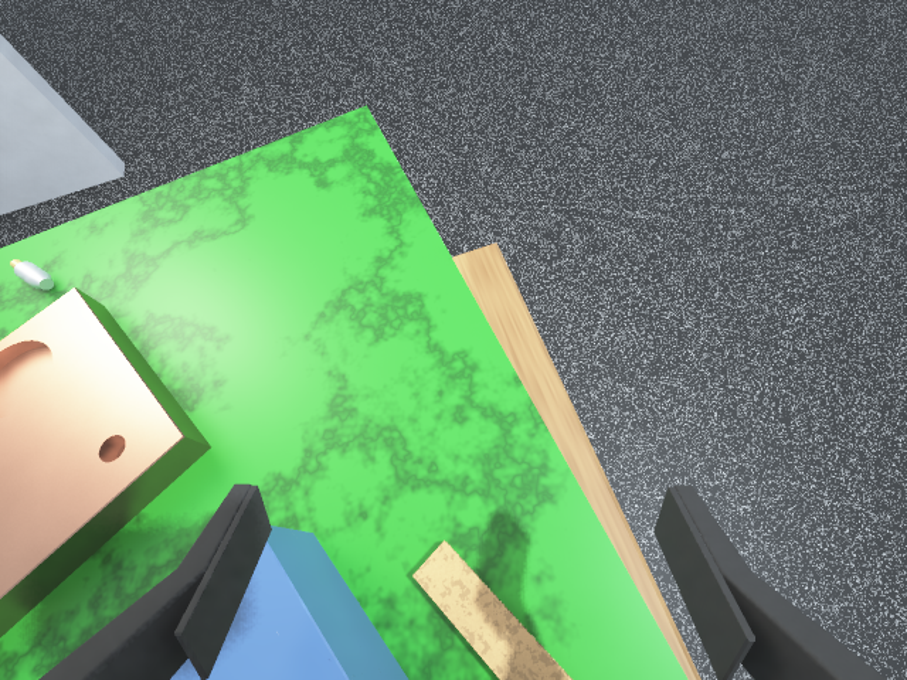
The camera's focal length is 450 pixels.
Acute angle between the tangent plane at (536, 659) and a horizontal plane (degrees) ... 0
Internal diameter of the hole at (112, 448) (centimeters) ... 1
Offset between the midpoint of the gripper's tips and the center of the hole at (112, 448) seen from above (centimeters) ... 15
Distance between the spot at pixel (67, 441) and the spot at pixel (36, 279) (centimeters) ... 12
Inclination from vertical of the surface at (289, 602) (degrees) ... 89
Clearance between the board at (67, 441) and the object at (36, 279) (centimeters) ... 3
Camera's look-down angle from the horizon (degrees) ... 62
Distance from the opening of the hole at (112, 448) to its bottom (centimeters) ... 1
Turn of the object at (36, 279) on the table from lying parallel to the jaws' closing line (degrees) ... 31
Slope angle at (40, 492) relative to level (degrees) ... 0
